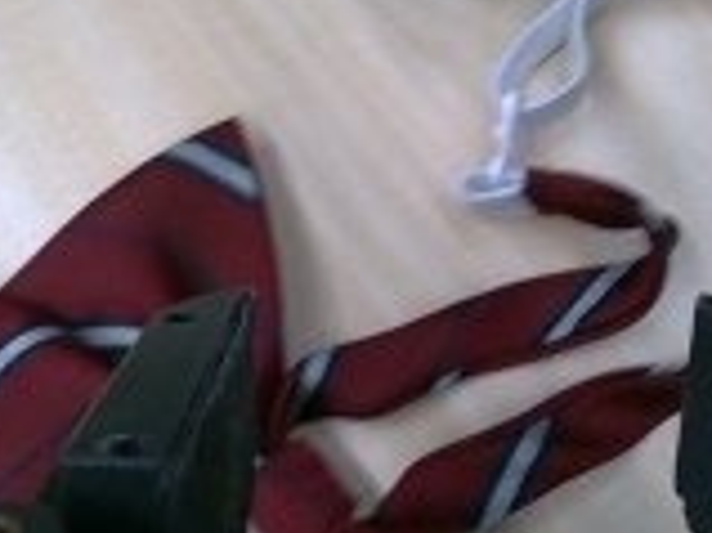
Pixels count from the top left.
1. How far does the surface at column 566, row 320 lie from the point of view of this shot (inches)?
About 6.8 in.
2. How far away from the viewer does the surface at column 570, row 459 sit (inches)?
6.4 in or so.
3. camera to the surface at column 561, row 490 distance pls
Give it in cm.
That's 16.8 cm.
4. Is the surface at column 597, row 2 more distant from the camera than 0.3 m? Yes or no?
No
